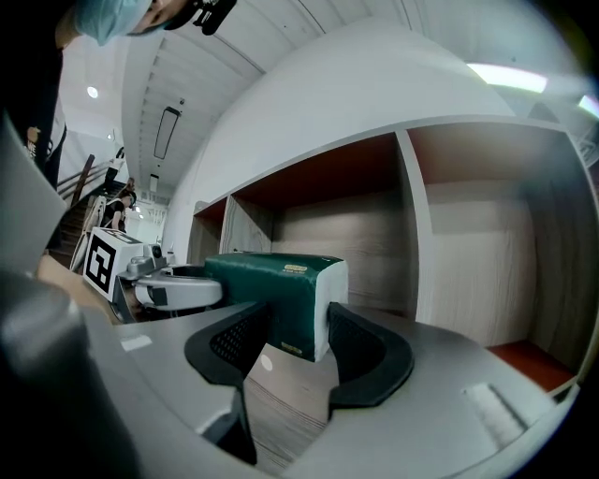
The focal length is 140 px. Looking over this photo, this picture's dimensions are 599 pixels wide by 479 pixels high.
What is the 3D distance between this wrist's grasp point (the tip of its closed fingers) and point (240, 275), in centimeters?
4.7

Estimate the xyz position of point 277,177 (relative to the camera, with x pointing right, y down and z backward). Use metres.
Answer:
(-0.036, -0.093, -0.214)

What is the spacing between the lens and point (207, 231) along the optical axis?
0.49 meters

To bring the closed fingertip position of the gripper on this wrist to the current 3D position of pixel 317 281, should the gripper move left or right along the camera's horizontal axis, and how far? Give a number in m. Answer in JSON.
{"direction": "right", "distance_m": 0.018}

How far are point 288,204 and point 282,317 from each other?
0.888 ft

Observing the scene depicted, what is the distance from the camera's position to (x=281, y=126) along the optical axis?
441mm

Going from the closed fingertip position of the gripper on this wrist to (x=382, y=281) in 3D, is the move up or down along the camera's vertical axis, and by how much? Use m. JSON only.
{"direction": "down", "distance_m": 0.022}

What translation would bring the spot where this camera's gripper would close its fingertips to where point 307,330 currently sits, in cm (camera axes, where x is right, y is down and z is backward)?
(1.2, 1.1, 2.2)

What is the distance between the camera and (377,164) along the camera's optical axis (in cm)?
16.0

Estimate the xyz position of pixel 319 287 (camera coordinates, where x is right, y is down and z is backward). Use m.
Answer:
(0.013, 0.034, -0.088)

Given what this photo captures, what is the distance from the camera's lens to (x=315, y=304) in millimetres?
83

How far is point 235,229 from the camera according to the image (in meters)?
0.28

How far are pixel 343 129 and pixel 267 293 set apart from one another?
377 mm

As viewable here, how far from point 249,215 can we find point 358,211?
0.23m

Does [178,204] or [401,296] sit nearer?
[401,296]

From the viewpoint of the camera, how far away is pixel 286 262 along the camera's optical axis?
0.330 feet

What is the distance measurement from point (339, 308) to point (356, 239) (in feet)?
0.59

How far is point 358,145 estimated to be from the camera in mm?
135

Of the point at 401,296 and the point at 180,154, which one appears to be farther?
the point at 180,154

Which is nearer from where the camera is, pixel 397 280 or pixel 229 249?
pixel 397 280

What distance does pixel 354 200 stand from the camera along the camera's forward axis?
0.843ft

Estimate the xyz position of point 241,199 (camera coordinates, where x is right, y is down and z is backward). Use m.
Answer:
(-0.132, -0.080, -0.296)

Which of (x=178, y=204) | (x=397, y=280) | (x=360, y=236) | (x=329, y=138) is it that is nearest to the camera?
(x=397, y=280)

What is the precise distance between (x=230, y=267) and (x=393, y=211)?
248mm

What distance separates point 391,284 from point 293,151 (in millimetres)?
403

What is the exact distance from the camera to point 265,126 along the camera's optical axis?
1.691ft

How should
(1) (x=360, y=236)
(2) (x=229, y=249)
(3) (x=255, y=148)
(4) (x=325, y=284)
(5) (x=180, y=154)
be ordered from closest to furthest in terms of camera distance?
(4) (x=325, y=284), (1) (x=360, y=236), (2) (x=229, y=249), (3) (x=255, y=148), (5) (x=180, y=154)
